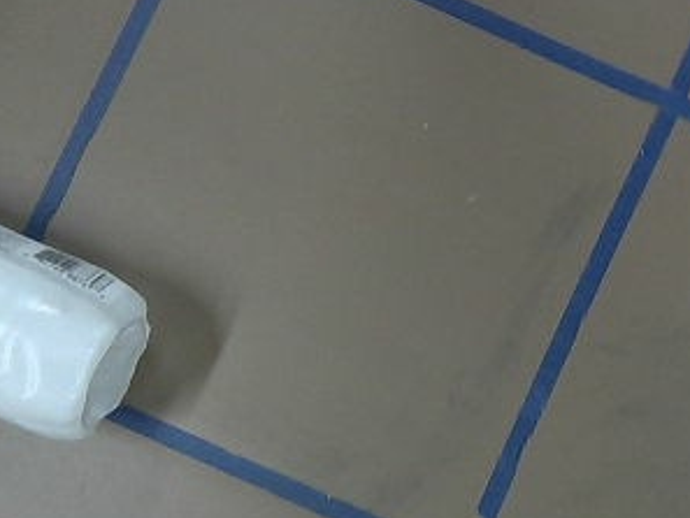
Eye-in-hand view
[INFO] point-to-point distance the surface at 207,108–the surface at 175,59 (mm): 28
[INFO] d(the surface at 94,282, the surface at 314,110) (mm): 132
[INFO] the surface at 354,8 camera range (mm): 519
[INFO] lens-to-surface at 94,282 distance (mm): 458
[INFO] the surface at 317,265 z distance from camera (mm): 507
